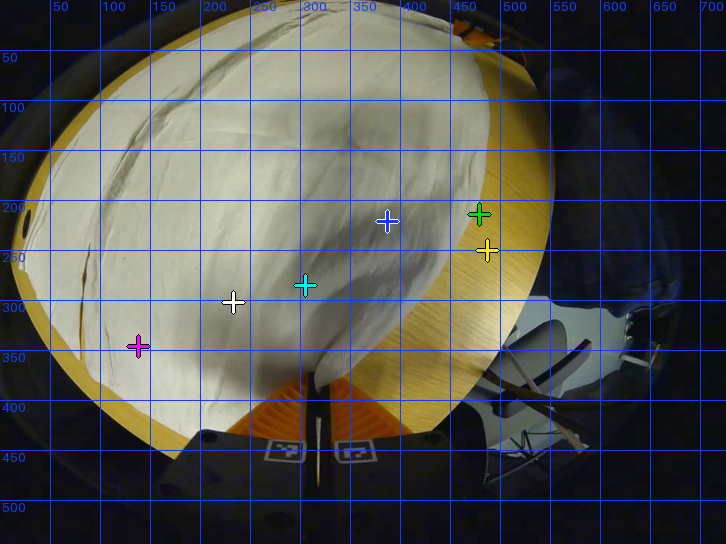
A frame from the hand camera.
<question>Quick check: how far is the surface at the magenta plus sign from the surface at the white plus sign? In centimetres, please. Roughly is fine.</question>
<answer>10 centimetres.</answer>
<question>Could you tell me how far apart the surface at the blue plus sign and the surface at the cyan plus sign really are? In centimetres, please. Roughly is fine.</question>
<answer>6 centimetres.</answer>
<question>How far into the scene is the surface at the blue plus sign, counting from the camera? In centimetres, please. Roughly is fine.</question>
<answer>13 centimetres.</answer>
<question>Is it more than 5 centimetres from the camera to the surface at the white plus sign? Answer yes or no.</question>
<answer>Yes.</answer>
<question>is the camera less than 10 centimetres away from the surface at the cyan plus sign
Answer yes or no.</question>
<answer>No.</answer>
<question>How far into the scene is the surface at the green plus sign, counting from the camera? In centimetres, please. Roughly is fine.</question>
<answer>13 centimetres.</answer>
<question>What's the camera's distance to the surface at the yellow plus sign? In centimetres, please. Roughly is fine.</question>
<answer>13 centimetres.</answer>
